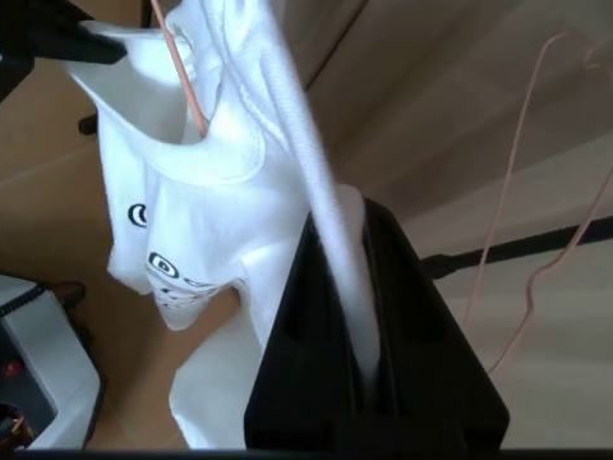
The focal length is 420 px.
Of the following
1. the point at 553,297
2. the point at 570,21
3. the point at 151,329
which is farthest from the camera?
the point at 151,329

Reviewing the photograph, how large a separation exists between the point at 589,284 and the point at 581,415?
1.231ft

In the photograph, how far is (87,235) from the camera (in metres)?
1.147

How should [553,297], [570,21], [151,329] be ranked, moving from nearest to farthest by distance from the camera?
[570,21] → [553,297] → [151,329]

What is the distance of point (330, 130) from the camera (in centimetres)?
111.7

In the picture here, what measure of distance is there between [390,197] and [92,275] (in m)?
0.832

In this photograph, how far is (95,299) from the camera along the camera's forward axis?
1117 mm

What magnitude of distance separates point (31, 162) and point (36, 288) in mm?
451

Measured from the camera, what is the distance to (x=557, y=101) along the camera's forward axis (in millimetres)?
590

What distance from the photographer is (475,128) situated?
0.755 meters

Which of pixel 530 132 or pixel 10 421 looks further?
pixel 10 421

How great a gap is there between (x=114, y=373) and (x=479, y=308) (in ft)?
3.121

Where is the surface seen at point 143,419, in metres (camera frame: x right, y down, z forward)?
(-0.434, 0.506, 1.093)

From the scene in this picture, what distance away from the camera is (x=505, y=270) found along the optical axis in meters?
0.833

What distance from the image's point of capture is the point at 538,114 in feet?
2.057

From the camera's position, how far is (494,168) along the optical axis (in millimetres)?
733

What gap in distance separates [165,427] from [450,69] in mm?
1107

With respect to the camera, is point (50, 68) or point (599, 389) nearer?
point (599, 389)

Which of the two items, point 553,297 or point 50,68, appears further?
point 50,68

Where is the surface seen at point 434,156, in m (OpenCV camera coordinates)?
(0.281, -0.160, 0.885)

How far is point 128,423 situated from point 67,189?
65.8 cm

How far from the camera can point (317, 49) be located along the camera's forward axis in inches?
36.36

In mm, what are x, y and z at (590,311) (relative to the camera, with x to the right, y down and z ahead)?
(505, 144, 703)
